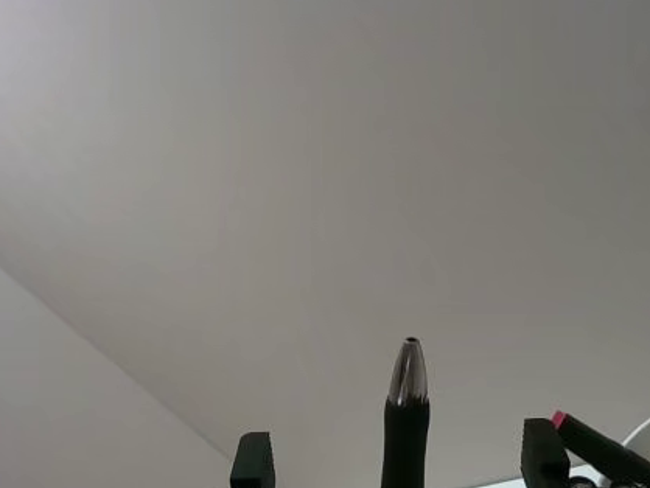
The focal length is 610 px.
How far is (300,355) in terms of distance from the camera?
61.1 cm

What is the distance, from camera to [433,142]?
37.1 centimetres

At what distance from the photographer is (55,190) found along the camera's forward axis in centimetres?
65.1

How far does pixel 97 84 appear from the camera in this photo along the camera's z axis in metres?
0.504

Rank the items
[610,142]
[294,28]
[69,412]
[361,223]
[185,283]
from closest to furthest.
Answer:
[610,142] < [294,28] < [361,223] < [185,283] < [69,412]

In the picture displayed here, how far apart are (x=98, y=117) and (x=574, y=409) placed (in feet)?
1.482

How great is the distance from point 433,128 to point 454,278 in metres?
0.122

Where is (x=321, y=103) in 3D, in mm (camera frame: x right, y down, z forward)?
(-2, -90, 400)

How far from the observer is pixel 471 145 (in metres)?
0.358

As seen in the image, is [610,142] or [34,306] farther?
[34,306]

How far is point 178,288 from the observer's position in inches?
25.70

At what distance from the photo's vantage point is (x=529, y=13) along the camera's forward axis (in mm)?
292

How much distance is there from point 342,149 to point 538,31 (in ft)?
0.516

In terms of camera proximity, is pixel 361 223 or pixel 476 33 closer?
pixel 476 33

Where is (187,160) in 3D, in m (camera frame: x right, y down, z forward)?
(-0.110, -0.067, 0.508)

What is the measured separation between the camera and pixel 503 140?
0.344m

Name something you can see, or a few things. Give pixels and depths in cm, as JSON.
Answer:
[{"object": "pen", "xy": [403, 440], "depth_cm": 14.6}]

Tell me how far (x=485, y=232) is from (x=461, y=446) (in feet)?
0.898
